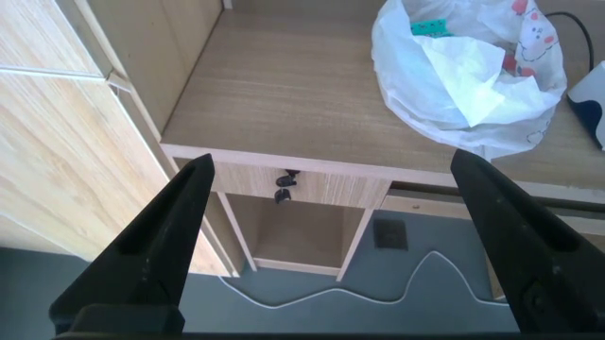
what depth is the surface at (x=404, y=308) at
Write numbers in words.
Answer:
ninety-eight centimetres
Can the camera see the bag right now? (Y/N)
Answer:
Y
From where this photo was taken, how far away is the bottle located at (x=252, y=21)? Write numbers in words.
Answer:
no bottle in this image
